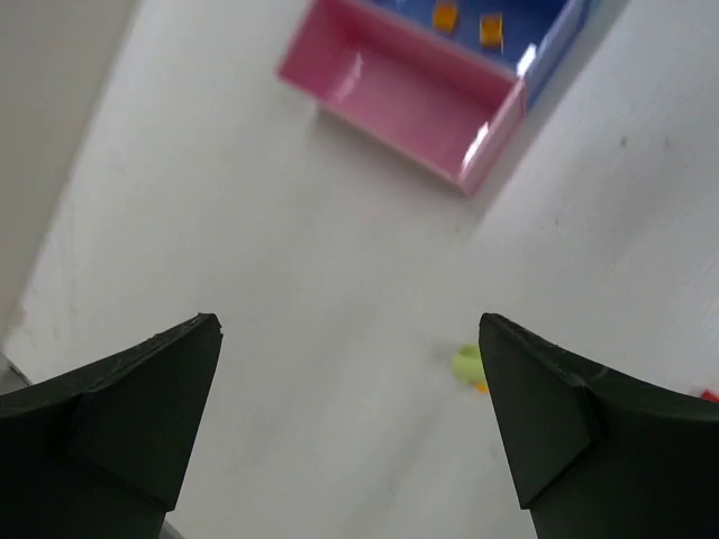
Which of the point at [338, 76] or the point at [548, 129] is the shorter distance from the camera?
point at [548, 129]
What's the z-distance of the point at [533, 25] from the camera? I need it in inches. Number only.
12.8
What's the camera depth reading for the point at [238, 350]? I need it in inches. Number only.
16.9
